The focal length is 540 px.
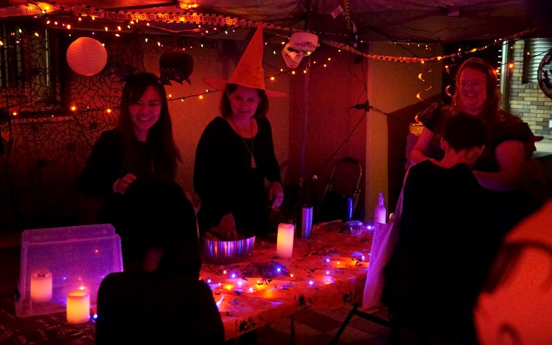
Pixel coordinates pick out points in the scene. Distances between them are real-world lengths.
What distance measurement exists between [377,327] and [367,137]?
2.18 meters

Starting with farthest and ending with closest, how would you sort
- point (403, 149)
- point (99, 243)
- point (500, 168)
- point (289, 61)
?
1. point (403, 149)
2. point (289, 61)
3. point (500, 168)
4. point (99, 243)

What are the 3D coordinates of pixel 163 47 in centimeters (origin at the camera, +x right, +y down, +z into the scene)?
(-109, -121, 520)

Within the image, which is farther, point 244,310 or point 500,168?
point 500,168

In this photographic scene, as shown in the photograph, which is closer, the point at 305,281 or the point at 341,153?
the point at 305,281

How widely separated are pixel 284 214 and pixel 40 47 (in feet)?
8.13

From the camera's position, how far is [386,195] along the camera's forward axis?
223 inches

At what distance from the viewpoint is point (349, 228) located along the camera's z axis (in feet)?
10.9

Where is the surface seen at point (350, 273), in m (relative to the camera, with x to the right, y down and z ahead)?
(0.36, 0.48, 2.57)

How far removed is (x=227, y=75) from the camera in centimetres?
569

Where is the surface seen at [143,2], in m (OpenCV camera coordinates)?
(-0.89, -1.14, 3.63)

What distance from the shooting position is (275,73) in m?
5.92

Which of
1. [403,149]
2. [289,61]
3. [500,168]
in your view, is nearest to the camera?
[500,168]

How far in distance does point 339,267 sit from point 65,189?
312 centimetres

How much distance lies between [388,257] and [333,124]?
3.44m

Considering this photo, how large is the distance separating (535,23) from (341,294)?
79.3 inches

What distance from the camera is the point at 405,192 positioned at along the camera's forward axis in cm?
229

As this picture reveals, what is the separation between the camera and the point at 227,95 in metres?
3.13

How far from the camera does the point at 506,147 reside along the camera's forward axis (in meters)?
2.84

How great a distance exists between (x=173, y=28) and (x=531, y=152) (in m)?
2.85

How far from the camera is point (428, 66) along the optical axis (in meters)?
5.63

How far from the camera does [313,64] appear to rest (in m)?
5.84

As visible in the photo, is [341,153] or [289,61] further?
[341,153]
